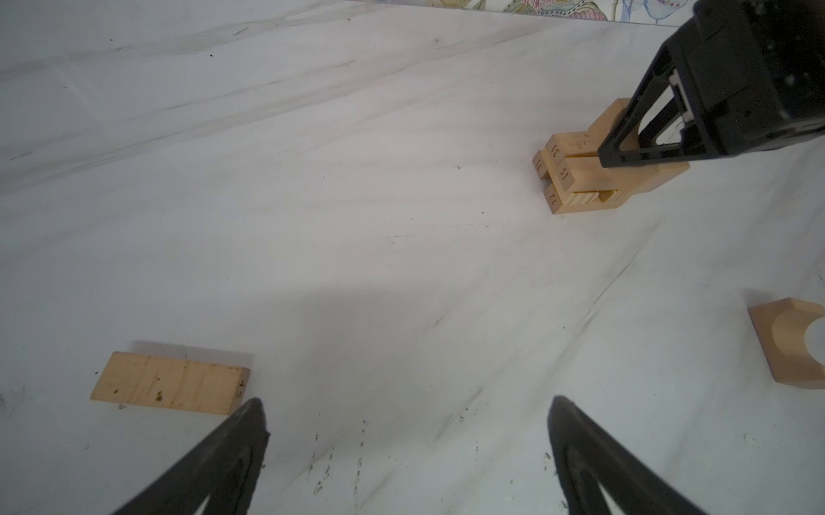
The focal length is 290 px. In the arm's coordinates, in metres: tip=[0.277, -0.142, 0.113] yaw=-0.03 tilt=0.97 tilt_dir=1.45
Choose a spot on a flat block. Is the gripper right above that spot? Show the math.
Flat block: at (170, 385)
Going straight down, the gripper lands at: (384, 417)
Error right in the image: about -0.125 m
Error up in the image: about 0.017 m
Image right, in the arm's axes = (cos(yaw), sin(yaw)) = (cos(-0.03), sin(-0.03)) = (1.000, -0.030)
Image up, in the arm's axes = (-sin(yaw), cos(yaw)) = (0.030, 1.000)
Move = error right * image right + error up * image up = -0.125 * (1.000, -0.030) + 0.017 * (0.030, 1.000) = (-0.124, 0.021) m
Goal = tip + move = (0.277, -0.142) + (-0.124, 0.021) = (0.153, -0.121) m
Length of the move = sqrt((-0.124)^2 + 0.021^2) = 0.126 m
Lined up (within 0.02 m)? 0.126 >= 0.02, so no
